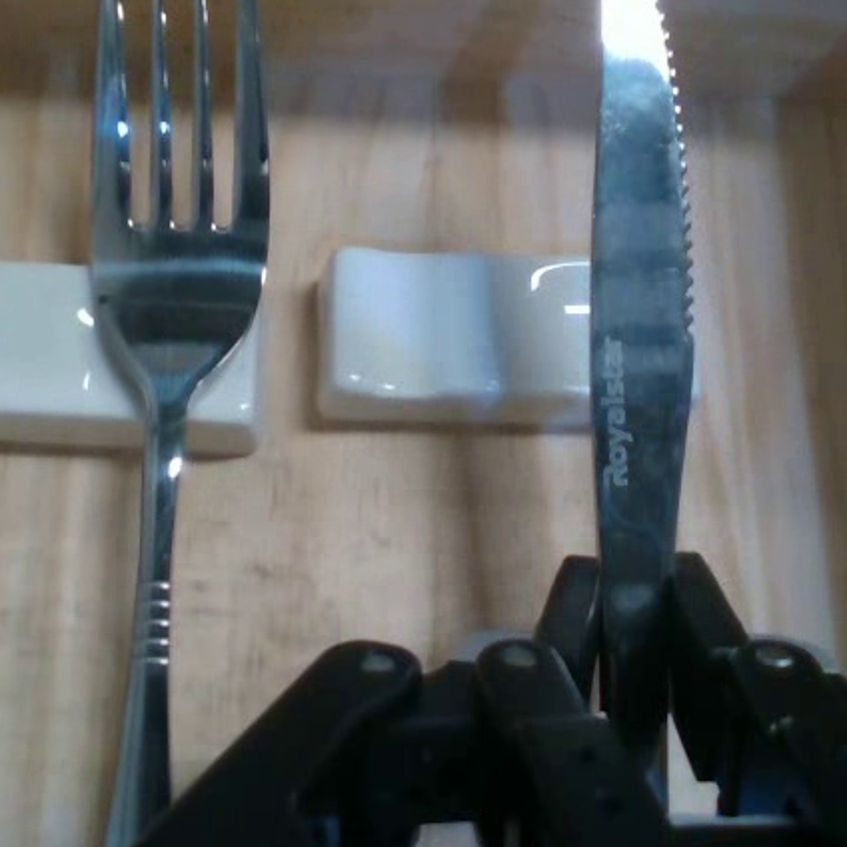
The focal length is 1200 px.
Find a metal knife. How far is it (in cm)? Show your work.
Pixel: (640, 256)
Opposite edges: (592, 357), (692, 357)
Size in the image = 692 - 592 = 100 px
True size ~ 1.4 cm
Distance from the camera = focal length * true size / size in the image = 1200 * 1.4 / 100 = 16.8 cm
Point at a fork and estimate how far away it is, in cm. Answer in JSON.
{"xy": [174, 286], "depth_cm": 22.3}
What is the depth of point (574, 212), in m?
0.267
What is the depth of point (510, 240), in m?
0.263
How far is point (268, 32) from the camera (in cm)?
26.0
